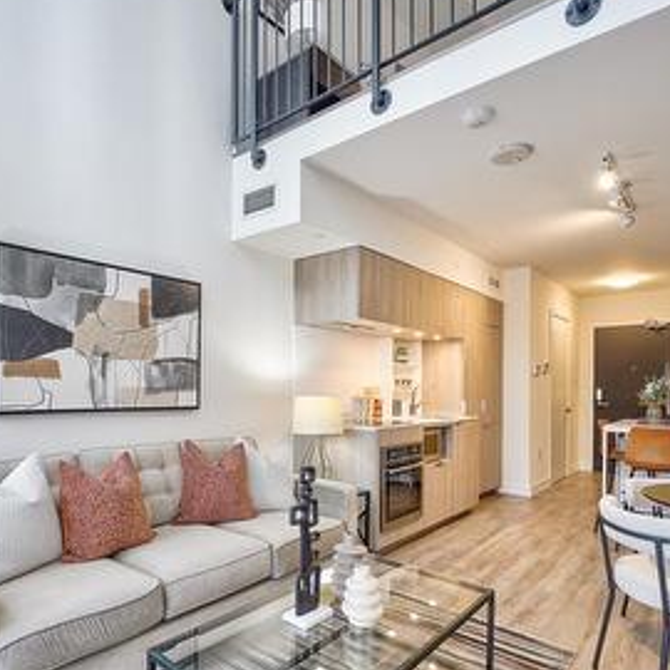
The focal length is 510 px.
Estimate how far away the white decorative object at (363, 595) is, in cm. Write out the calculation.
Endpoints: (368, 563), (359, 629)
Actual span ≈ 23.6 cm
Apparent span = sqrt((368 - 359)^2 + (629 - 563)^2) = 67 px
Depth = focal length * actual span / apparent span = 510 * 23.6 / 67 = 179.6 cm
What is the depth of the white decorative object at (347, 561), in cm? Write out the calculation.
Endpoints: (355, 532), (340, 599)
Actual span ≈ 28.2 cm
Apparent span = sqrt((355 - 340)^2 + (599 - 532)^2) = 69 px
Depth = focal length * actual span / apparent span = 510 * 28.2 / 69 = 208.4 cm
